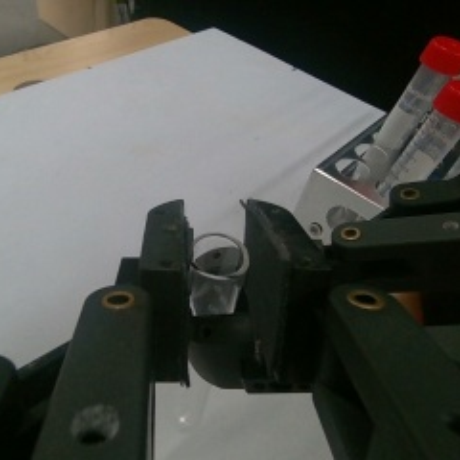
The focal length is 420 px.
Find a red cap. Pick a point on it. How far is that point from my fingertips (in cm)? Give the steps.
Where the fingertips would meet: at (207, 257), depth ≈ 11.4 cm
Red cap: at (447, 52), depth ≈ 20.2 cm
Ahead = object depth − fingertip depth = 20.2 − 11.4 = 8.8 cm
Right of the fingertips ≈ 12.5 cm
Down from the fingertips ≈ -9.4 cm
Distance = √(ahead² + right² + down²) = √(8.8² + 12.5² + (-9.4)²) = 17.9 cm
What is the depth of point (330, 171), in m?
0.226
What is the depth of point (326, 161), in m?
0.232
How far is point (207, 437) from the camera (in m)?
0.196
